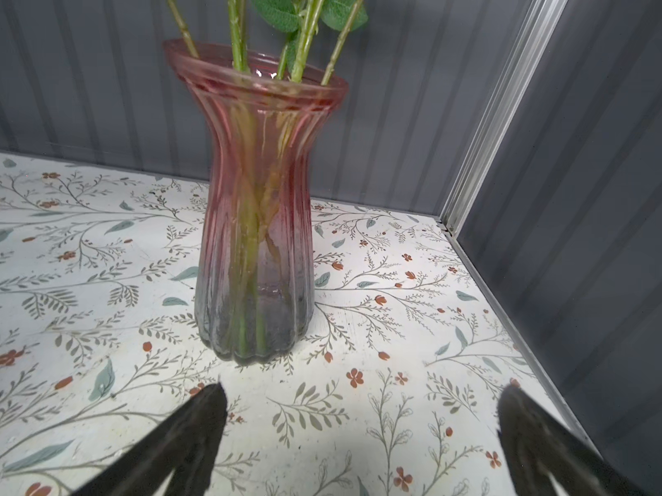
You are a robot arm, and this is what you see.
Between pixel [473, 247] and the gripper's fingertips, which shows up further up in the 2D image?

pixel [473, 247]

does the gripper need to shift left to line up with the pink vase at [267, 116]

yes

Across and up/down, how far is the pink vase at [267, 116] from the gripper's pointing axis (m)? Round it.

left: 0.05 metres, then up: 0.08 metres

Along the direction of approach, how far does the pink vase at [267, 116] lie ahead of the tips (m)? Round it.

approximately 0.09 metres

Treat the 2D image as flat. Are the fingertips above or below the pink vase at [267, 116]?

below

